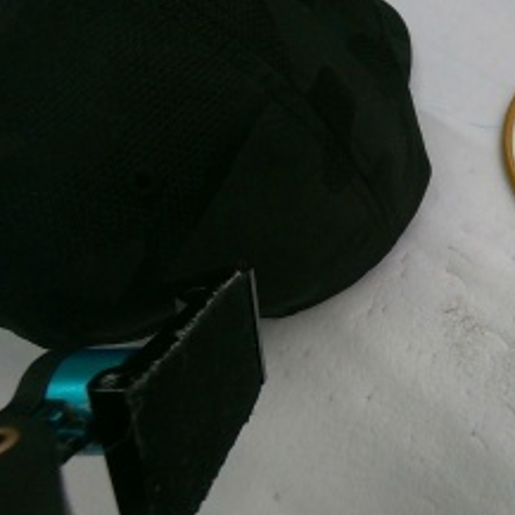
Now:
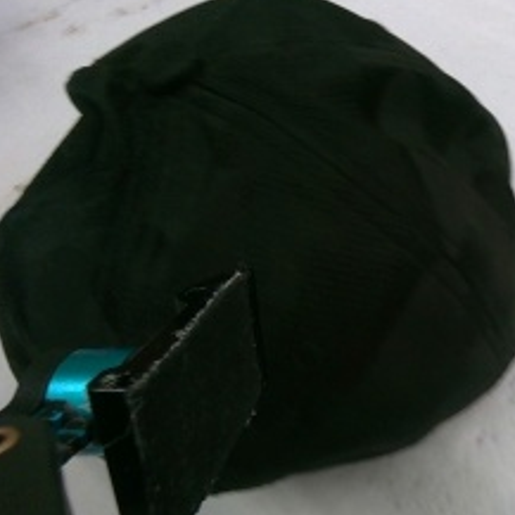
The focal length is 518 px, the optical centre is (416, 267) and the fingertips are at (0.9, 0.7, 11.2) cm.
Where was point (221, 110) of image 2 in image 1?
out of view
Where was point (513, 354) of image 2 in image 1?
[402, 233]
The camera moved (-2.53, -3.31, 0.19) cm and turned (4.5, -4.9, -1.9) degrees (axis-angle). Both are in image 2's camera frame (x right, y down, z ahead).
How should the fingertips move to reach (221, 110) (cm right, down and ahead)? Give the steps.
Same point in image 1: out of view, so can't triangulate
Depth ≈ 12.2 cm
Right of the camera = (x - centre x) * depth / focal length = (221 - 416) * 12.2 / 518 = -4.6 cm
Down from the camera = (y - centre y) * depth / focal length = (110 - 267) * 12.2 / 518 = -3.7 cm
Offset = (right, down, depth) - fingertips = (-4.6, -3.7, 12.2) - (0.9, 0.7, 11.2) = (-5.5, -4.4, 1.0) cm
If I closed now, would that point be between the fingertips? no
